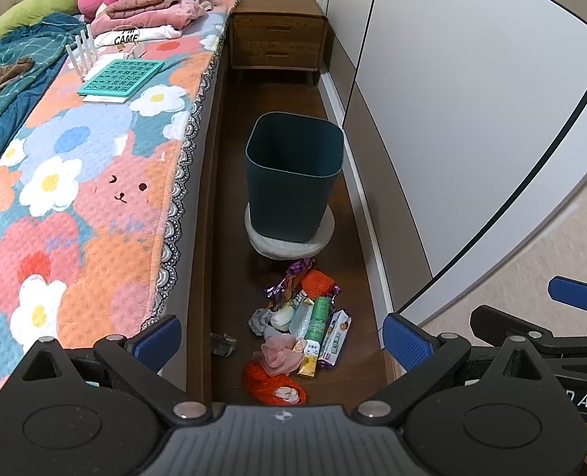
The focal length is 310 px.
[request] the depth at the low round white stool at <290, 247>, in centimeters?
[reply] I'd estimate 88.2 centimeters.
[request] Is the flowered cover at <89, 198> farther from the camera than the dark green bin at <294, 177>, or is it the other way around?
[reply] The dark green bin, it's more distant.
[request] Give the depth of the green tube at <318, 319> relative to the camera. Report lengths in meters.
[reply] Depth: 0.892 meters.
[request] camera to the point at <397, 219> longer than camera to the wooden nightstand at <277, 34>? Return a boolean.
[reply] false
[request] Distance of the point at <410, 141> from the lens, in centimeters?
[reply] The depth is 73.1 centimeters.
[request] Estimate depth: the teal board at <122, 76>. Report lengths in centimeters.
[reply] 75.3 centimeters, roughly.
